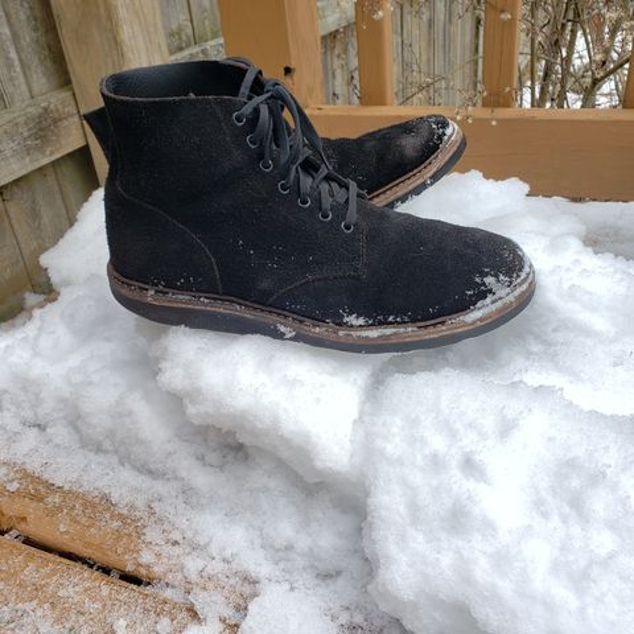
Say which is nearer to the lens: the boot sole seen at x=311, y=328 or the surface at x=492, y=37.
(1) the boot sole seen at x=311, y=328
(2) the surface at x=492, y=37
1
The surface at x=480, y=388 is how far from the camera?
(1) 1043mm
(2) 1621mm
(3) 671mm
3
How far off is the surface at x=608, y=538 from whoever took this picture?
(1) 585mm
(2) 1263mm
1
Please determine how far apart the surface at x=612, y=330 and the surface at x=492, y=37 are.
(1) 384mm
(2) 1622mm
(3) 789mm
1
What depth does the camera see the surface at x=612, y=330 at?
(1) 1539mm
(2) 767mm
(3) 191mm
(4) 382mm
2
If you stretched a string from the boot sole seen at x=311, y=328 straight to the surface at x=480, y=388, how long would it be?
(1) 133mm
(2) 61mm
1
